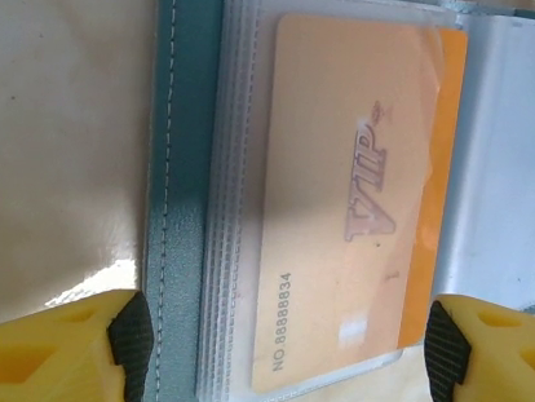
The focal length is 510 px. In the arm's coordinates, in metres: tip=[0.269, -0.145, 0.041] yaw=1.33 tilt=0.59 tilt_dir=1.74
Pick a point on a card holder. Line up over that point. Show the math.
Card holder: pixel (181, 204)
Spot straight below the gripper: (249, 279)
Gap right in the image ~ -0.011 m
Gap up in the image ~ 0.017 m
Image right, in the arm's axes = (cos(yaw), sin(yaw)) = (cos(1.33), sin(1.33)) = (0.238, 0.971)
Image up, in the arm's axes = (-sin(yaw), cos(yaw)) = (-0.971, 0.238)
Move = gap right * image right + gap up * image up = -0.011 * (0.238, 0.971) + 0.017 * (-0.971, 0.238) = (-0.019, -0.007) m
Goal = tip + move = (0.269, -0.145) + (-0.019, -0.007) = (0.250, -0.152) m
Distance to move = sqrt((-0.019)**2 + (-0.007)**2) = 0.02025 m
Lined up before the move (within 0.02 m)? 0.02025 >= 0.02, so no
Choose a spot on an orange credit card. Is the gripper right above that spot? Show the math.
Orange credit card: pixel (356, 204)
Spot straight below the gripper: (249, 279)
Gap right in the image ~ 0.027 m
Gap up in the image ~ 0.012 m
Image right, in the arm's axes = (cos(yaw), sin(yaw)) = (cos(1.33), sin(1.33)) = (0.238, 0.971)
Image up, in the arm's axes = (-sin(yaw), cos(yaw)) = (-0.971, 0.238)
Move = gap right * image right + gap up * image up = 0.027 * (0.238, 0.971) + 0.012 * (-0.971, 0.238) = (-0.005, 0.029) m
Goal = tip + move = (0.269, -0.145) + (-0.005, 0.029) = (0.264, -0.116) m
Distance to move = sqrt((-0.005)**2 + 0.029**2) = 0.029 m
Lined up (within 0.02 m)? 0.029 >= 0.02, so no
